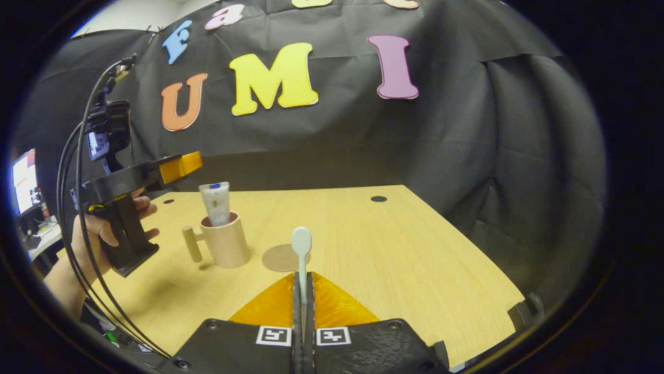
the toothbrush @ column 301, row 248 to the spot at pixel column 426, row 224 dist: 37.8 centimetres
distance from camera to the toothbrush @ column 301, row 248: 12.9 centimetres
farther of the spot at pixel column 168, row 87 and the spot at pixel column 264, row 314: the spot at pixel column 168, row 87
